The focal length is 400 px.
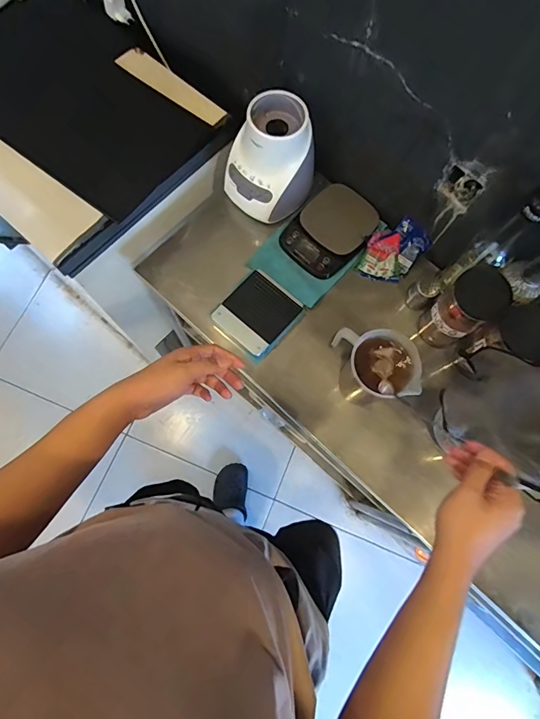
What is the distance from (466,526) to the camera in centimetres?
40.8

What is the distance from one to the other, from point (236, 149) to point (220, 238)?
17.6cm

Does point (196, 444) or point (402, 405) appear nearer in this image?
point (402, 405)

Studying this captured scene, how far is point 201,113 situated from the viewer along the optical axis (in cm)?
104.6

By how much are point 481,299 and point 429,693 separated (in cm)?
60.1

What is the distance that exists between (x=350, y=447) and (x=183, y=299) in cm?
46.2

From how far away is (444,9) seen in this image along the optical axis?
0.52 meters

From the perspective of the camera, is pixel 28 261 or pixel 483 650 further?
pixel 28 261

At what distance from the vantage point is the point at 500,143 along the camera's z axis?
0.58 metres

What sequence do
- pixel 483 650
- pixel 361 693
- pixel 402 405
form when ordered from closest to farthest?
pixel 361 693
pixel 402 405
pixel 483 650

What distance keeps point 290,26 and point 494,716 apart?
1.96 metres

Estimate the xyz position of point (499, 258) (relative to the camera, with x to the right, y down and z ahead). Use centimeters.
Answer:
(38.5, -16.9, 67.6)

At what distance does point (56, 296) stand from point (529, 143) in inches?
61.66

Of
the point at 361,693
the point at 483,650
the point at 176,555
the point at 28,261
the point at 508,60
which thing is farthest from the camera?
the point at 28,261

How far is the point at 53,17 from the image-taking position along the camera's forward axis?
101.9 cm

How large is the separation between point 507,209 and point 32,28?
1.19 m

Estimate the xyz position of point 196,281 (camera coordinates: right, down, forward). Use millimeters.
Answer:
(-156, -167, 859)

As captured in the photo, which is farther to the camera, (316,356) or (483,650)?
(483,650)

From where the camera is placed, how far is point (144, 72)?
0.94m

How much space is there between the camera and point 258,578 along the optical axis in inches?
15.25

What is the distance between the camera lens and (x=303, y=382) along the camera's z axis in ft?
2.68

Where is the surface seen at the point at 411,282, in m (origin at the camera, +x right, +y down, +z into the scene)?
(0.302, -0.164, 0.858)

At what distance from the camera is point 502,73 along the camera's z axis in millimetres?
529
